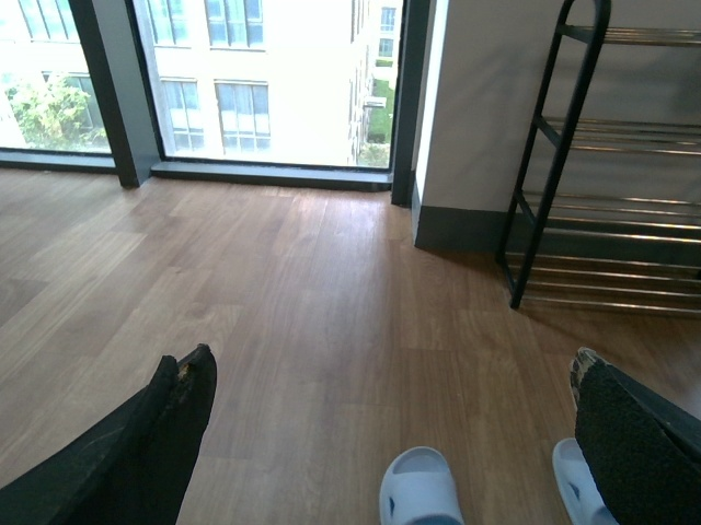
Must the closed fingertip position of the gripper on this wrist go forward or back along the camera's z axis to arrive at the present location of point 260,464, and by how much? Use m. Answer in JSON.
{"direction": "forward", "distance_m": 0.501}

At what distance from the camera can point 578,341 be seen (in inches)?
32.01

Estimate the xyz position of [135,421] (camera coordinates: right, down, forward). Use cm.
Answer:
(-3.5, 2.5, 7.1)

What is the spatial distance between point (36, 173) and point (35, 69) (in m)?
0.360

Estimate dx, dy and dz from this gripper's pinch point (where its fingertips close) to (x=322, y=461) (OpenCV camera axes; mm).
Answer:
(-48, 248, 507)

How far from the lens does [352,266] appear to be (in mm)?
1014

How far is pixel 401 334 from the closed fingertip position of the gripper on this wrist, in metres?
0.732

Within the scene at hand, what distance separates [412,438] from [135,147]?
1.234 metres

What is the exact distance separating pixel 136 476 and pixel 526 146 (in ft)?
3.209

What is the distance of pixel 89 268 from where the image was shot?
99.0 centimetres

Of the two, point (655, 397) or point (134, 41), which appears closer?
point (655, 397)

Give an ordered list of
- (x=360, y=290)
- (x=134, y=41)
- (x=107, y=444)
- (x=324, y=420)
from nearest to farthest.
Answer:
(x=107, y=444), (x=324, y=420), (x=360, y=290), (x=134, y=41)

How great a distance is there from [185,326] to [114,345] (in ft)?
0.411

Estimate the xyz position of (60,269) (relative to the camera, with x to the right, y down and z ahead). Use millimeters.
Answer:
(-657, 2, 983)

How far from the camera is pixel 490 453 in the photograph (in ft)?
2.038

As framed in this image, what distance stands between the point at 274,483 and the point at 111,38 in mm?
1265

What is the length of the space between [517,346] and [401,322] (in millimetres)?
217

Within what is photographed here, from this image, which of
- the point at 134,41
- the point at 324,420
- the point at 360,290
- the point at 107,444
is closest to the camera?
the point at 107,444

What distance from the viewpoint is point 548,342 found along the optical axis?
2.660 feet

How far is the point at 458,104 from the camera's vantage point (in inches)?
35.01

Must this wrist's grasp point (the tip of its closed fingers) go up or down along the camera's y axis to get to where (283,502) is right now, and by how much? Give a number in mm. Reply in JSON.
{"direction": "down", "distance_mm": 280}

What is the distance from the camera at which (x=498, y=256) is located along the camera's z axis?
104.1cm

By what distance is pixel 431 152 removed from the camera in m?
0.955

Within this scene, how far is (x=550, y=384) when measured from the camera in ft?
2.384

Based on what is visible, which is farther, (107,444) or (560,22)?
(560,22)

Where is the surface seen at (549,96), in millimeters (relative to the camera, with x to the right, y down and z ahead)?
(379, -328, 827)

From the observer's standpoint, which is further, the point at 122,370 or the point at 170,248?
the point at 170,248
